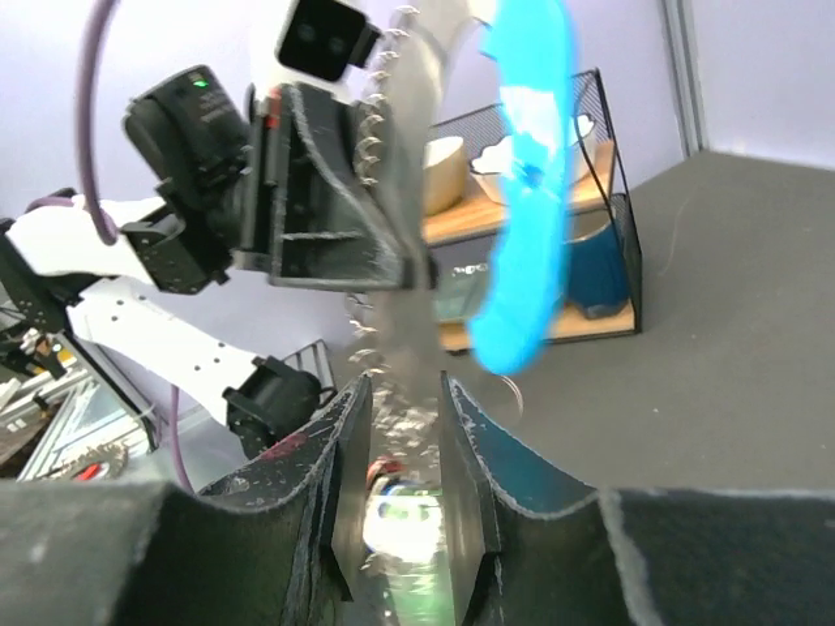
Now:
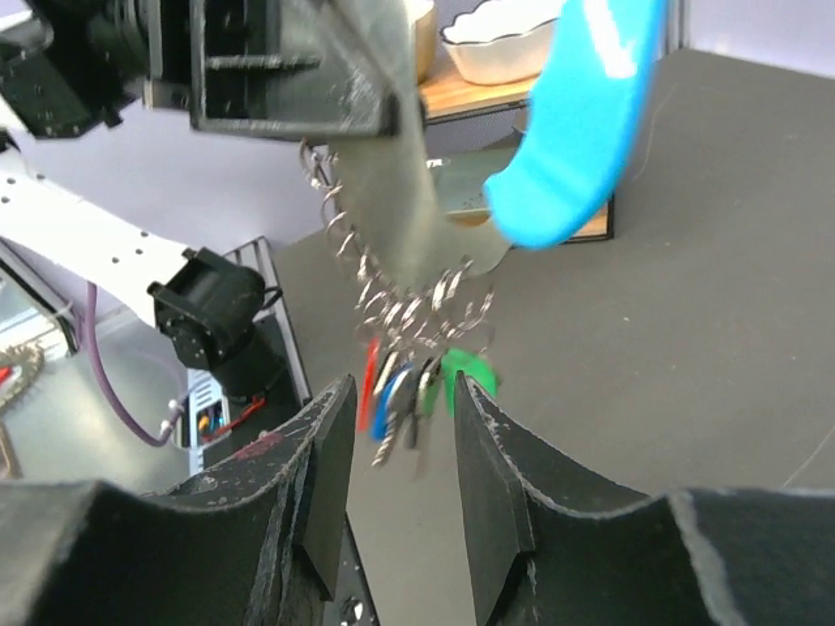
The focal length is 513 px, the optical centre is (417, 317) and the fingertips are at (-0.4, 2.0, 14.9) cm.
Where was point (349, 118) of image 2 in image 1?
[378, 276]
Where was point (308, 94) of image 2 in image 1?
[351, 258]
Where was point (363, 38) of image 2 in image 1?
[390, 218]
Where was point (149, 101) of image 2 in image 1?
[240, 264]
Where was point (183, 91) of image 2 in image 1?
[264, 258]
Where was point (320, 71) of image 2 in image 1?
[359, 242]
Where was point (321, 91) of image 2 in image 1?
[360, 256]
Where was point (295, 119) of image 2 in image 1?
[341, 277]
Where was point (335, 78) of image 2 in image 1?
[370, 247]
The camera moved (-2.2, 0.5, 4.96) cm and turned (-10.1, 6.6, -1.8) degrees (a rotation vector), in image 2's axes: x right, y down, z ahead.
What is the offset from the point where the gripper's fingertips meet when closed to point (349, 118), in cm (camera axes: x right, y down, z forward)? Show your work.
Same point in image 1: (378, 276)
Lens distortion: small
Corrected for the turn = (378, 276) rotated by (10.1, -6.6, 1.8) degrees = (318, 179)
Disparity in y = 179 - 118 = 61 px
Pixels from centre = 179 - 317 = -138 px
Depth = (focal length · move down - pixels from centre · move ahead) / disparity = (513 · 0.5 - (-138) · 4.96) / 61 = (256.5 - (-684.48)) / 61 = 940.98 / 61 = 15.4 cm
Right of the camera = (x - centre x) · depth / focal length = (349 - 417) · 15.4 / 513 = -2.0 cm
Down from the camera = (y - centre y) · depth / focal length = (118 - 317) · 15.4 / 513 = -6.0 cm
From the fingertips = (right, down, depth) - fingertips = (-2.0, -6.0, 15.4) - (-0.4, 2.0, 14.9) = (-1.6, -8.0, 0.5) cm
Between the fingers? no
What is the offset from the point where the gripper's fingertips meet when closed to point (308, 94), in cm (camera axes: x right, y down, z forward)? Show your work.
Same point in image 1: (351, 258)
Lens distortion: small
Corrected for the turn = (351, 258) rotated by (10.1, -6.6, 1.8) degrees = (289, 158)
Disparity in y = 158 - 94 = 64 px
Pixels from centre = 158 - 317 = -159 px
Depth = (focal length · move down - pixels from centre · move ahead) / disparity = (513 · 0.5 - (-159) · 4.96) / 64 = (256.5 - (-788.64)) / 64 = 1045.14 / 64 = 16.3 cm
Right of the camera = (x - centre x) · depth / focal length = (308 - 417) · 16.3 / 513 = -3.5 cm
Down from the camera = (y - centre y) · depth / focal length = (94 - 317) · 16.3 / 513 = -7.1 cm
From the fingertips = (right, down, depth) - fingertips = (-3.5, -7.1, 16.3) - (-0.4, 2.0, 14.9) = (-3.1, -9.1, 1.4) cm
Between the fingers? no
